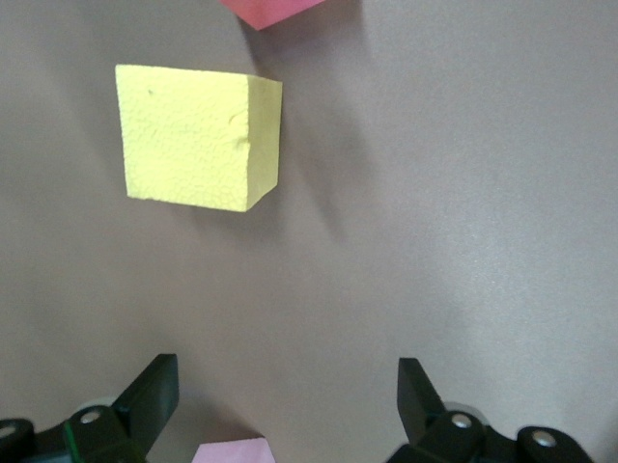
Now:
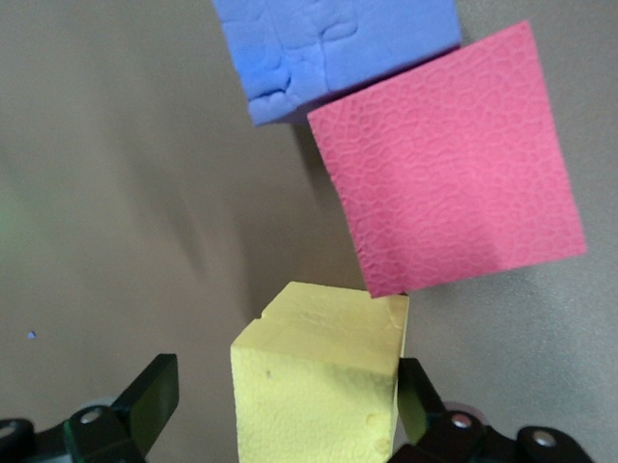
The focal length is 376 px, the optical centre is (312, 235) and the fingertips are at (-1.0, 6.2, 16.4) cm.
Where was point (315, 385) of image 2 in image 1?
[190, 97]
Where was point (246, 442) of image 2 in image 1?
[134, 169]
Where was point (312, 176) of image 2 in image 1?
out of view
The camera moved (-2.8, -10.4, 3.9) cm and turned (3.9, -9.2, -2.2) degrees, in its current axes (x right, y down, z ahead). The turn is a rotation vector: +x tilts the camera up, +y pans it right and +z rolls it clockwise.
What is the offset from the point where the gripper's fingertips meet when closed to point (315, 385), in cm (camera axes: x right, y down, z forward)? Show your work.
In image 1: (190, 97)
Lens distortion: small
Corrected for the turn = (190, 97) rotated by (-3.9, 9.2, 2.2) degrees = (260, 127)
Shift in y = 127 - 385 = -258 px
Pixels from centre = 127 - 235 = -108 px
Depth = (focal length * move down - pixels from centre * move ahead) / shift = (376 * (-10.4) - (-108) * 3.9) / (-258) = (-3910.4 - (-421.2)) / (-258) = -3489.2 / (-258) = 13.5 cm
Right of the camera = (x - centre x) * depth / focal length = (315 - 312) * 13.5 / 376 = 0.1 cm
Down from the camera = (y - centre y) * depth / focal length = (385 - 235) * 13.5 / 376 = 5.4 cm
From the fingertips = (right, down, depth) - fingertips = (0.1, 5.4, 13.5) - (-1.0, 6.2, 16.4) = (1.1, -0.8, -2.9) cm
Between the fingers? maybe
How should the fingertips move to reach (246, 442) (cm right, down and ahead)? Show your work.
In image 1: (134, 169)
Lens distortion: small
Corrected for the turn = (134, 169) rotated by (-3.9, 9.2, 2.2) degrees = (207, 193)
Shift in y = 193 - 442 = -249 px
Pixels from centre = 193 - 235 = -42 px
Depth = (focal length * move down - pixels from centre * move ahead) / shift = (376 * (-10.4) - (-42) * 3.9) / (-249) = (-3910.4 - (-163.8)) / (-249) = -3746.6 / (-249) = 15.0 cm
Right of the camera = (x - centre x) * depth / focal length = (246 - 312) * 15.0 / 376 = -2.6 cm
Down from the camera = (y - centre y) * depth / focal length = (442 - 235) * 15.0 / 376 = 8.3 cm
From the fingertips = (right, down, depth) - fingertips = (-2.6, 8.3, 15.0) - (-1.0, 6.2, 16.4) = (-1.6, 2.1, -1.4) cm
Between the fingers? no
